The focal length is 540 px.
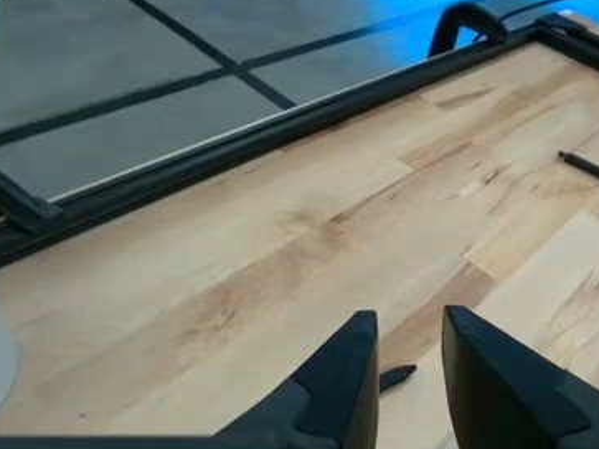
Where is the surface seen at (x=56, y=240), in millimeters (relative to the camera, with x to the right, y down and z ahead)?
(-163, 11, 382)

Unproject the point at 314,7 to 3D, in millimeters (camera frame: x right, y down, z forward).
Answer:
(87, -1169, 2914)

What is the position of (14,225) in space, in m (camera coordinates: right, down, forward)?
(-0.187, 0.001, 0.374)

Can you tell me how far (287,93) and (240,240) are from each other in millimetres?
1899

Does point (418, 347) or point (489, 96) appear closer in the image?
point (418, 347)

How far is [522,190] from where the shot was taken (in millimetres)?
485

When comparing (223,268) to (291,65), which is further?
(291,65)

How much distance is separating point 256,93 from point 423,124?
1.72m

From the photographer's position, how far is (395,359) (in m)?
0.34

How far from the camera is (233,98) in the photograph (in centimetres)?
213.8

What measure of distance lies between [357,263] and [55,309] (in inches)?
7.91

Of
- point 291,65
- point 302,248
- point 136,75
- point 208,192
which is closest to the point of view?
point 302,248

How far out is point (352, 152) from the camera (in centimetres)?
50.0

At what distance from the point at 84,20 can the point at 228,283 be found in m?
2.50

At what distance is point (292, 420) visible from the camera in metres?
0.06

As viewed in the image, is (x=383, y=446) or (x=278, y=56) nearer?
(x=383, y=446)

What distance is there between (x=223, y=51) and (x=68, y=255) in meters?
2.20

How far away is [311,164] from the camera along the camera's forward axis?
1.577 ft

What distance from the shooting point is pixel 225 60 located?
2363 millimetres

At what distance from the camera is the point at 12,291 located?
352 millimetres

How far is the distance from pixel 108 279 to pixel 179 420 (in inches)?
4.49

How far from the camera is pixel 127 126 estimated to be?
6.349 ft

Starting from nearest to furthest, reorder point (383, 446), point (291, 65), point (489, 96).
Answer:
point (383, 446), point (489, 96), point (291, 65)
